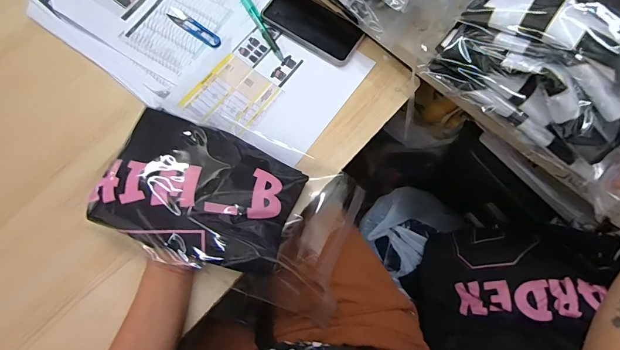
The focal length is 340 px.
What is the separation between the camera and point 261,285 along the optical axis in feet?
1.726

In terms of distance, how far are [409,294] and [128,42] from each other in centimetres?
81.6

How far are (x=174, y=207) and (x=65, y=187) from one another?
20.0 cm

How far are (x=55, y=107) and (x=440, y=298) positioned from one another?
82.1 cm

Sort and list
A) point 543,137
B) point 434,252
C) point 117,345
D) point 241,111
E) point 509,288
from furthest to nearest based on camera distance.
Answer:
point 434,252 > point 509,288 > point 241,111 > point 543,137 > point 117,345

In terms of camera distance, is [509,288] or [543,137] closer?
[543,137]

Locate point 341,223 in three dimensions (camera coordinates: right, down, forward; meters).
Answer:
(0.047, 0.071, 0.504)

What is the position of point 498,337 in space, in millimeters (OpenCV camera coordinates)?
(365, 314, 658)

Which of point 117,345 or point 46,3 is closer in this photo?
point 117,345

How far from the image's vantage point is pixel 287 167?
50.1cm

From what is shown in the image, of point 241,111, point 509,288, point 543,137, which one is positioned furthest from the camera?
point 509,288

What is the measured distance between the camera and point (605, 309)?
316 mm

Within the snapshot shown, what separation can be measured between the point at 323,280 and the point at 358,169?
629mm

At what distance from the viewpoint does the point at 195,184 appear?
43.3cm

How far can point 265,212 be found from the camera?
45.0 centimetres

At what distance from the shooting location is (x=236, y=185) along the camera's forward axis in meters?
0.455

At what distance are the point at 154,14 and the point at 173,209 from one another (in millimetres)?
353

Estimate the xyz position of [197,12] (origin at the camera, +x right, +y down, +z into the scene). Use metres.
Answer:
(-0.188, -0.271, 0.569)

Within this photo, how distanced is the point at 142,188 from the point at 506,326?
0.685 meters

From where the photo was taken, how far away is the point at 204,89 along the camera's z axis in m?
0.531

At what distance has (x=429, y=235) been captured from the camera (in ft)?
2.965

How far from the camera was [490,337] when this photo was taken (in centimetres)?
66.6
